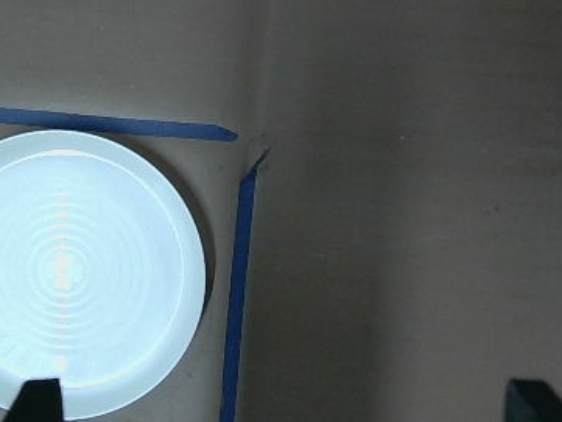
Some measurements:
- Does the plate @ (x=61, y=271) lie beyond 59 centimetres of the camera? Answer yes or no.
- no
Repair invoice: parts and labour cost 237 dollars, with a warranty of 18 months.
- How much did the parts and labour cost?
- 237 dollars
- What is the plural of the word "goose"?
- The plural of "goose" is "geese".
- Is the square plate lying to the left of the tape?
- The plate to the left of the tape is round, not square.
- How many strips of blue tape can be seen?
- There are two strips of blue tape.
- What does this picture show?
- A pale round plate sits on a dark grey-brown surface beside strips of blue tape, with the dark tips of a gripper at the bottom edge.
